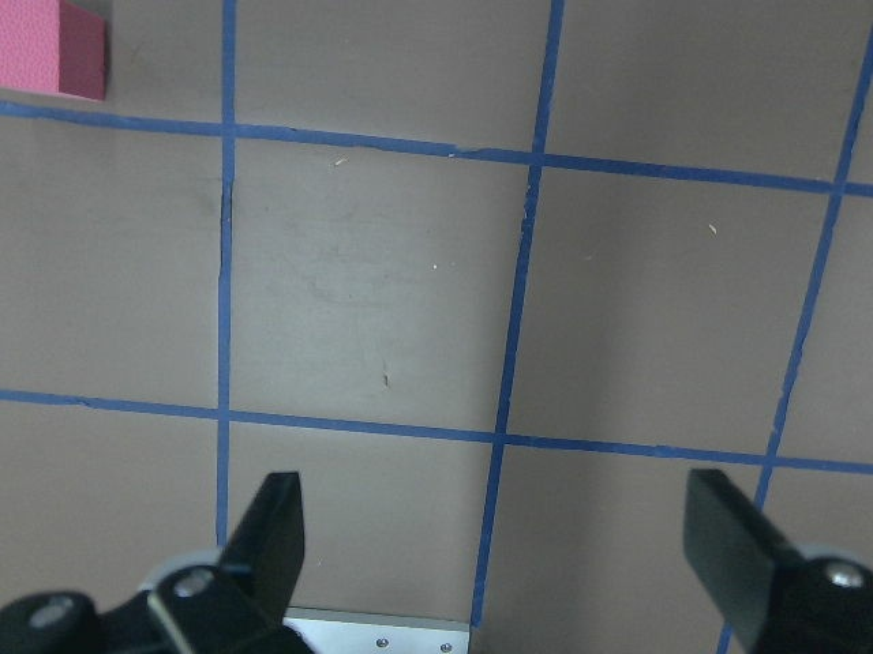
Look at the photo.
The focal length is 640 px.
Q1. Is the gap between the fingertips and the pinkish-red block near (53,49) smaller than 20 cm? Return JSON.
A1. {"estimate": false}

